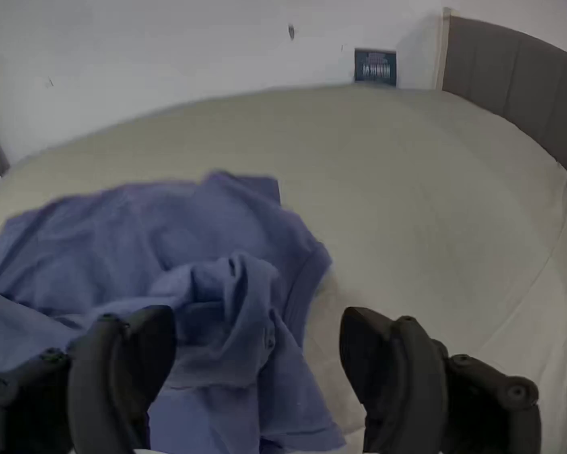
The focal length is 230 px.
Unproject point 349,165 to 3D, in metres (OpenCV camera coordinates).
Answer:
(0.097, -0.088, 0.318)

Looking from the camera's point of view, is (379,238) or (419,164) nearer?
(379,238)

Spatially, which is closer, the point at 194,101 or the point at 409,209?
the point at 409,209

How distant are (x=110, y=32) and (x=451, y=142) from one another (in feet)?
3.354

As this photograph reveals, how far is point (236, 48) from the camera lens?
571 mm

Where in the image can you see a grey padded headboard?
[542, 96]

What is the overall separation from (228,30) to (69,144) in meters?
0.808

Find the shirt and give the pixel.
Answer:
(229, 298)

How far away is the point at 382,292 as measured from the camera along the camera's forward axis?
0.188m

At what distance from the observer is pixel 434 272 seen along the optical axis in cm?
19.3

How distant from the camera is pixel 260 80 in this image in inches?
26.04

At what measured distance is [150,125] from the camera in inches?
22.00

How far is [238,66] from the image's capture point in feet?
2.021

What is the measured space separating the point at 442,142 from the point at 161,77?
0.831 m

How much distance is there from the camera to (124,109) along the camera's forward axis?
631 mm

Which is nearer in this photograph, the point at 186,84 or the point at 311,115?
the point at 311,115

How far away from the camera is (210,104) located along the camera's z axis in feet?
2.008

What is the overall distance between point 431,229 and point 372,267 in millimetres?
92

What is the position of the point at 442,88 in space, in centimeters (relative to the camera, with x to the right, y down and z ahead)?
(63.1, -50.9, 63.7)
